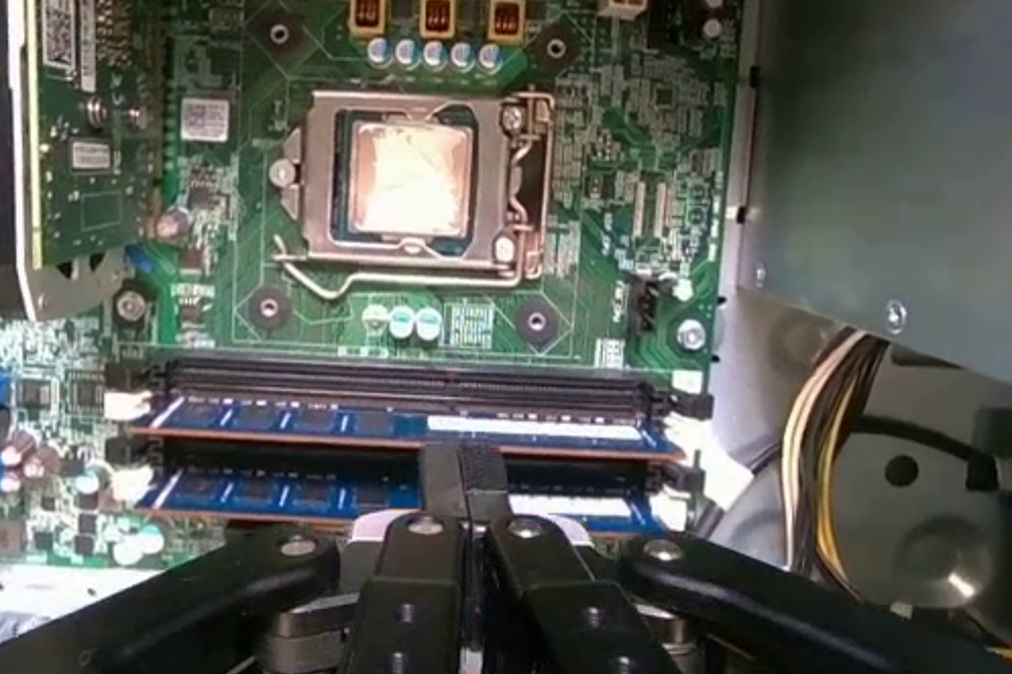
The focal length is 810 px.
Would the part of the motherboard at (263,64) be in the half of this photo touching the neighbouring image if the neighbour went on the left?
Yes
If the motherboard at (263,64) were knocked straight sideways toward the closer of the photo's left and right edges, which edge would it head for, right or left?
Left
